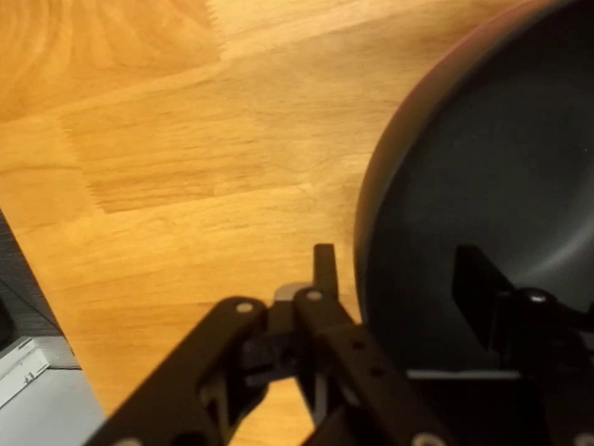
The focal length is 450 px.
From this vantage point, how far off is the black bowl @ column 539, row 155 in centimetres? 20.2
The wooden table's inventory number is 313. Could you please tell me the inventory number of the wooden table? 313
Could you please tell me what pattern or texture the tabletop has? Wood grain in joined planks
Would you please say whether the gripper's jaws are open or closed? Open
Estimate the camera's range to point column 349, row 70. (in centimetres) 23.3
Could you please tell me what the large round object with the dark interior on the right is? It appears to be a bowl.
